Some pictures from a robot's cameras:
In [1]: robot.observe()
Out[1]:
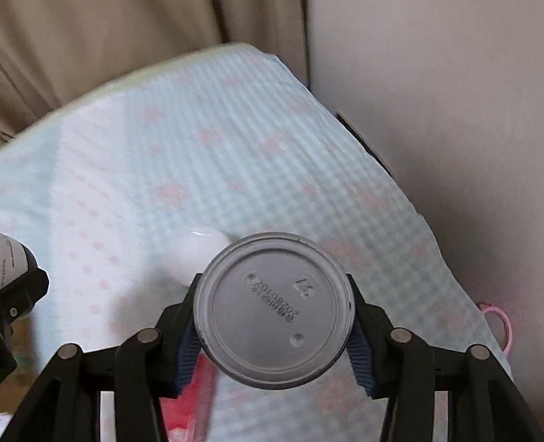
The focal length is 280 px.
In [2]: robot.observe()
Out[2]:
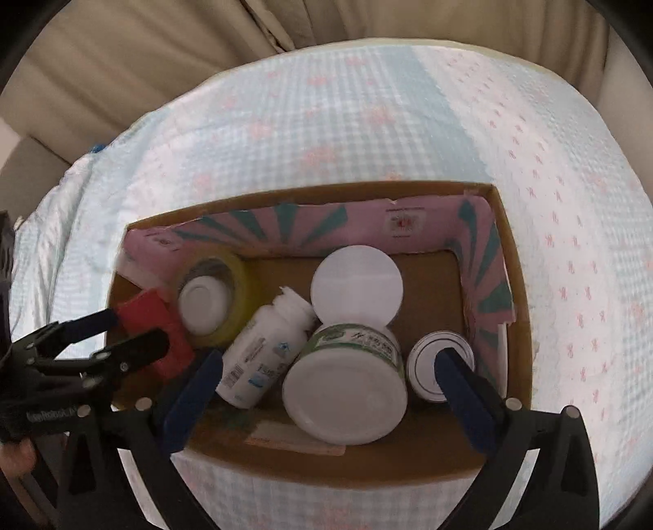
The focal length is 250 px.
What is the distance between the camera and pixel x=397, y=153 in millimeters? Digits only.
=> 252
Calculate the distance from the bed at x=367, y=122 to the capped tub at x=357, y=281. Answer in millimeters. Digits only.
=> 229
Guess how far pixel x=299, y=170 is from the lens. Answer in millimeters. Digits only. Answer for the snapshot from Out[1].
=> 390
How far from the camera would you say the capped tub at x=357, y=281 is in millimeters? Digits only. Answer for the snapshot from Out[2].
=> 167
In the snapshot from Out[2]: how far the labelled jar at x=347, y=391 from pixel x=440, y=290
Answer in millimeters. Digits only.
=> 128
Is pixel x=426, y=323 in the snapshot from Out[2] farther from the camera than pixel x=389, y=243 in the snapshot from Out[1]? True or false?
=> false
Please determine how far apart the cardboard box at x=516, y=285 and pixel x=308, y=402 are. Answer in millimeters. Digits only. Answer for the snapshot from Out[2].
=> 129
